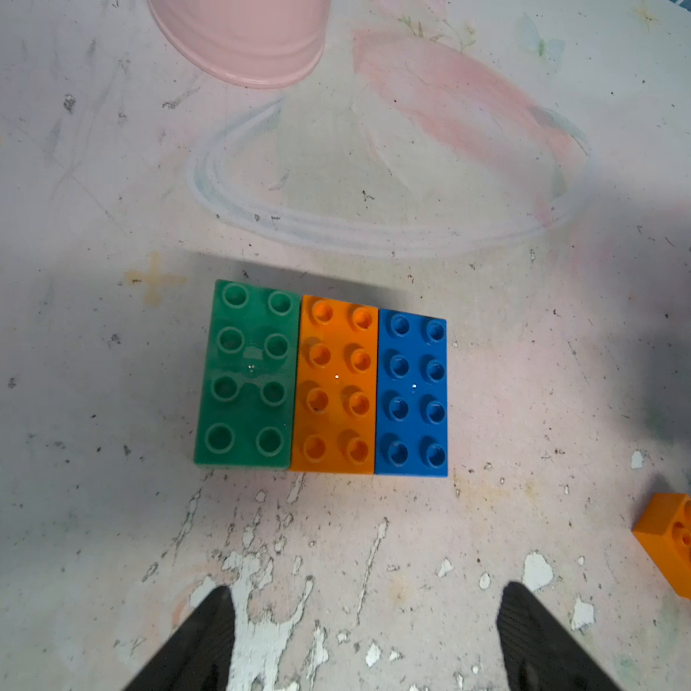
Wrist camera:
Splitting the photo into two halves along a vertical line through the gripper, is the green brick @ (x=247, y=399) missing from the left or right part?
Answer:
right
After the pink cup and the blue brick @ (x=412, y=411) trade places, the blue brick @ (x=412, y=411) ends up on which side of where it started in the image, left or right?
Answer:
left
Putting the blue brick @ (x=412, y=411) and the pink cup in a lunchbox without changing their sideways order in the image, on which side does the blue brick @ (x=412, y=411) end up: left or right?
Answer:
right
